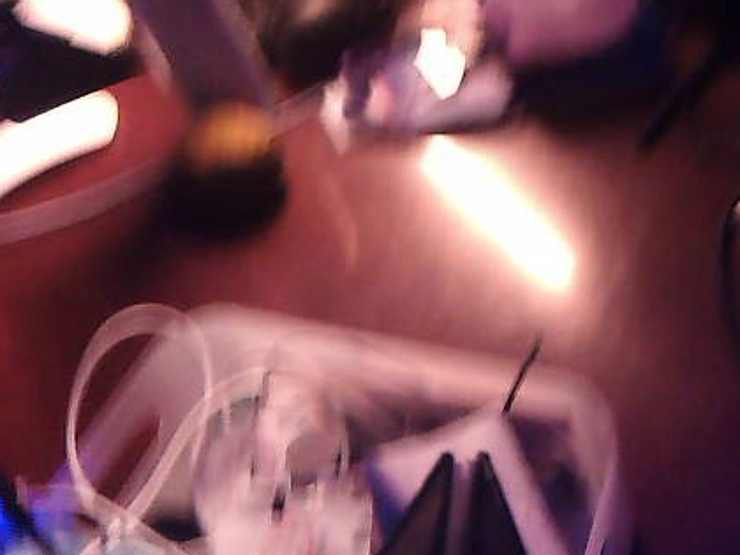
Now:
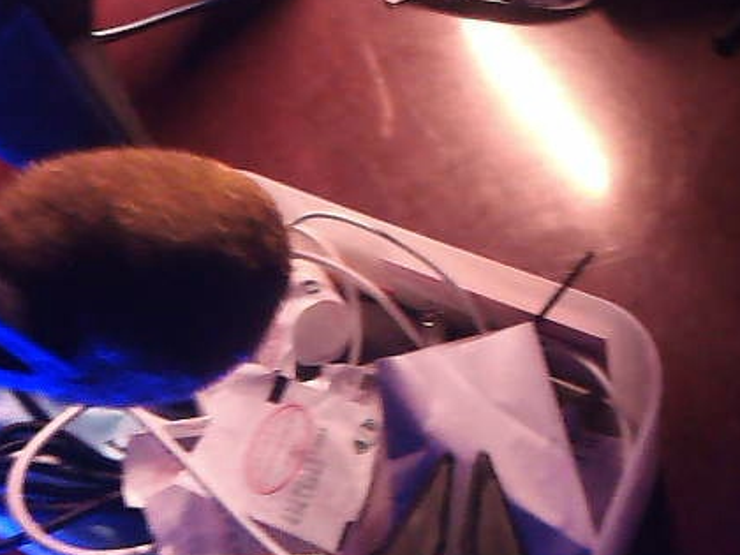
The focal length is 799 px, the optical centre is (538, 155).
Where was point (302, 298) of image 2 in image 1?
[292, 415]
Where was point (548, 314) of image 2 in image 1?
[514, 398]
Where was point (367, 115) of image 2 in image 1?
[333, 242]
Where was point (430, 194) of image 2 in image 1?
[399, 307]
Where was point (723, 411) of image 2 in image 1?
[684, 465]
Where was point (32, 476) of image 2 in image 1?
out of view
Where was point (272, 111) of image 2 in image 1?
[244, 251]
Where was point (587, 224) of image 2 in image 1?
[544, 314]
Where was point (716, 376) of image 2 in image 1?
[674, 434]
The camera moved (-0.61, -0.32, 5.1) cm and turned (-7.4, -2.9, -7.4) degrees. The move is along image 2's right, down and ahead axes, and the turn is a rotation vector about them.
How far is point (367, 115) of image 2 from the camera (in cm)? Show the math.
Match in image 1: (333, 242)
Lens distortion: small
Corrected for the turn = (333, 242) rotated by (7.4, 2.9, 7.4) degrees = (373, 114)
Disparity in x = 373 - 367 = 6 px, too small to triangulate
Estimated depth ≈ 48.0 cm
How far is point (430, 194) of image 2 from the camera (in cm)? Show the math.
Match in image 1: (399, 307)
Lens distortion: small
Corrected for the turn = (399, 307) rotated by (7.4, 2.9, 7.4) degrees = (431, 186)
Disparity in y = 186 - 194 = -8 px, too small to triangulate
Estimated depth ≈ 43.7 cm
